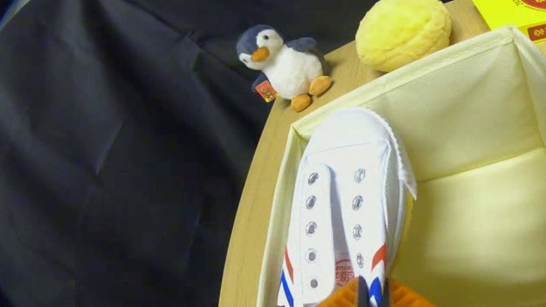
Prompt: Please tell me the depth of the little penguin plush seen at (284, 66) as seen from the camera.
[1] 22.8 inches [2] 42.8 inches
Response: 1

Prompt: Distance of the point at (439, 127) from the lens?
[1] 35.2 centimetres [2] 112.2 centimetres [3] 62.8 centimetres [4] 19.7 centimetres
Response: 4

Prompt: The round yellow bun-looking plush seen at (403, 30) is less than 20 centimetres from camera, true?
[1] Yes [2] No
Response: 2

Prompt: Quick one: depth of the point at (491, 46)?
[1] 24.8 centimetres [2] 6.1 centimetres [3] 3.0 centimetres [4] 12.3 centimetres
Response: 4

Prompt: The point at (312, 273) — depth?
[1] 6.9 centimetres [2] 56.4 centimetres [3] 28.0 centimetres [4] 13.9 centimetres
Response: 4

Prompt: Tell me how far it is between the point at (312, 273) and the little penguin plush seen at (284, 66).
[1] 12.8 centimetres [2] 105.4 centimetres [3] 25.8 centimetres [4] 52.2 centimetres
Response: 4

